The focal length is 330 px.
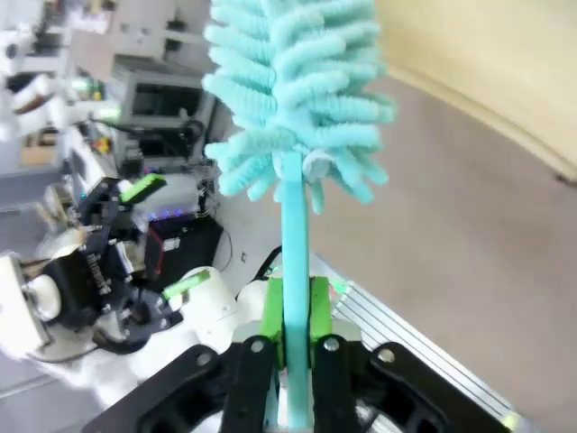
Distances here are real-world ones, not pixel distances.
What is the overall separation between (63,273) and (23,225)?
16.984 feet

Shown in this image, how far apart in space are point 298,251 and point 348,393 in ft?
0.184

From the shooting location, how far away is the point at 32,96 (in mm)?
1391

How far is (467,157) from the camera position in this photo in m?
0.497

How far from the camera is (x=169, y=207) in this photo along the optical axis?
92.58 inches

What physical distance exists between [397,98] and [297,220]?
53.1 centimetres

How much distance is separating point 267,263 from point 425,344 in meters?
0.491

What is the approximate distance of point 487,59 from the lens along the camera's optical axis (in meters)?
0.315

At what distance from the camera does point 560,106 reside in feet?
0.880

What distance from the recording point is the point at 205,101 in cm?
206.5

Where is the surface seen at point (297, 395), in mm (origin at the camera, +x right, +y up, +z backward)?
(3, -68, -117)

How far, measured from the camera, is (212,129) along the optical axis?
2261 millimetres

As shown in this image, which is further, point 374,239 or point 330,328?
point 374,239

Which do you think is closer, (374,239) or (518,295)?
(518,295)

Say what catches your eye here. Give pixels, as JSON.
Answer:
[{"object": "teal duster", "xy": [297, 108]}]

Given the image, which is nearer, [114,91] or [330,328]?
[330,328]

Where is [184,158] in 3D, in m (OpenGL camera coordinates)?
(-0.738, 0.459, -2.191)

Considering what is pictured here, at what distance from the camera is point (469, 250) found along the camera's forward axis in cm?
52.2
